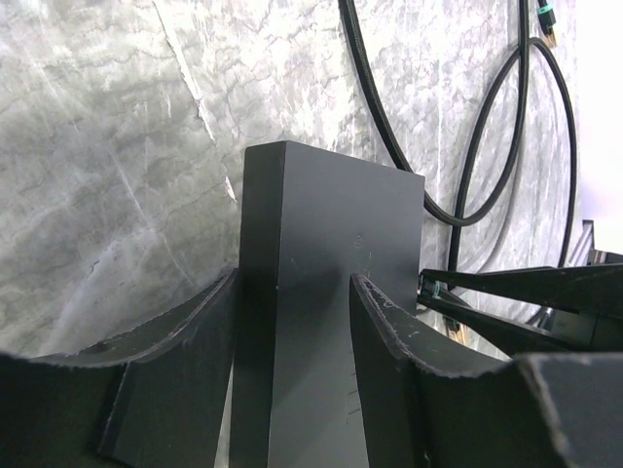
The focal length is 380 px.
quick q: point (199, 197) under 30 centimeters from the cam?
yes

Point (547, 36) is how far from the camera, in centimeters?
39.5 centimeters

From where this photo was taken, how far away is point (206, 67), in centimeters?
13.9 centimeters

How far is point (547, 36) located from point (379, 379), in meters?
0.457 meters

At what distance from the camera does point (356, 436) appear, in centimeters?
17.3 centimeters

